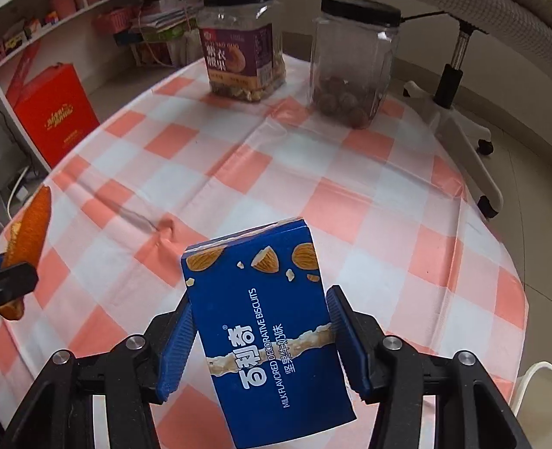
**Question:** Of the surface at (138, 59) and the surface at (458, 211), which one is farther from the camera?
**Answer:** surface at (138, 59)

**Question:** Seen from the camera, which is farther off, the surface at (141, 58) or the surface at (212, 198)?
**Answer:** surface at (141, 58)

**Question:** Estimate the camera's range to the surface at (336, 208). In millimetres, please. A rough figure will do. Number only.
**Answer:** 250

